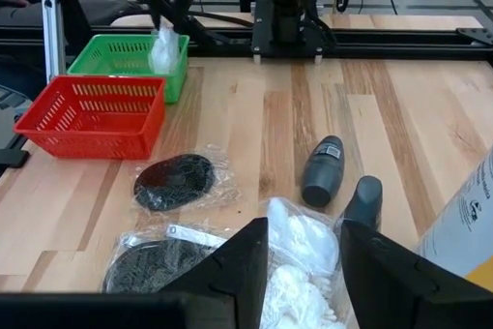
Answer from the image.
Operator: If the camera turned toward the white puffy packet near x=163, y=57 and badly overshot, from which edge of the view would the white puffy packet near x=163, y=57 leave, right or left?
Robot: Right.
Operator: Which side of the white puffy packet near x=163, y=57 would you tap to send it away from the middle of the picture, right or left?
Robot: Right.
